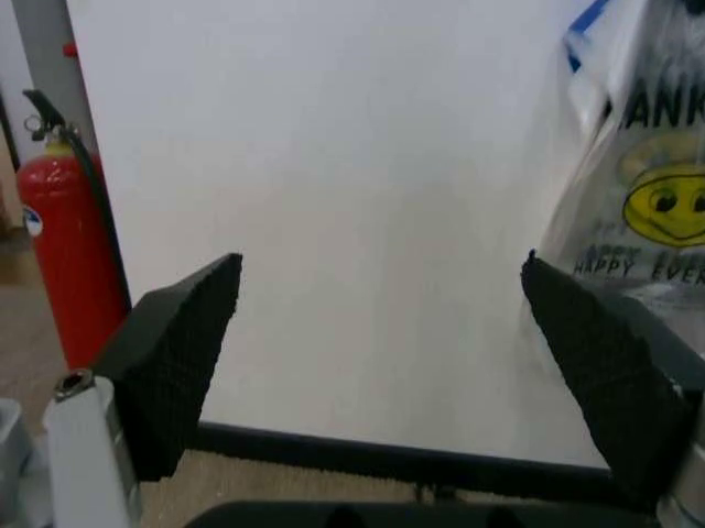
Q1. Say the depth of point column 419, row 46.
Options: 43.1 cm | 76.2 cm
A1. 43.1 cm

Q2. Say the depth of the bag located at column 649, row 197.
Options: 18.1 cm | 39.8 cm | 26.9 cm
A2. 39.8 cm

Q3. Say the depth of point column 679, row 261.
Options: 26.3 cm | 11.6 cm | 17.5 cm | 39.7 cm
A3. 39.7 cm

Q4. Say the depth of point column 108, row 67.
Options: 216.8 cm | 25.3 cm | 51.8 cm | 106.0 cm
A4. 51.8 cm

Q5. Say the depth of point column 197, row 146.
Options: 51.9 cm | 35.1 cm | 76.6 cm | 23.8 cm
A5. 51.9 cm

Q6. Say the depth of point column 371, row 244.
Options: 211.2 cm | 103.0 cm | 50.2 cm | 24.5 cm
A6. 50.2 cm

